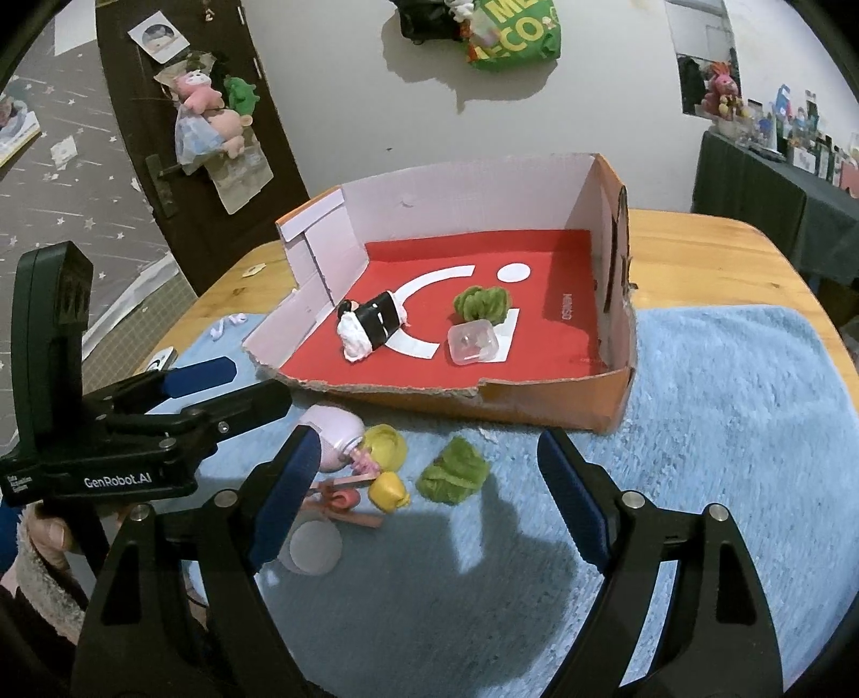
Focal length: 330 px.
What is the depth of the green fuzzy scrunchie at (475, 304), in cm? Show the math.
True size: about 4.5 cm
Opposite edges: (453, 303), (510, 306)
Size in pixels = sqrt((510 - 453)^2 + (306 - 303)^2) = 57 px
Depth = focal length * true size / size in pixels = 330 * 4.5 / 57 = 26.1 cm
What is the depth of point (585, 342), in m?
0.213
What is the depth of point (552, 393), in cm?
14.5
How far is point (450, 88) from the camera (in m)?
0.991
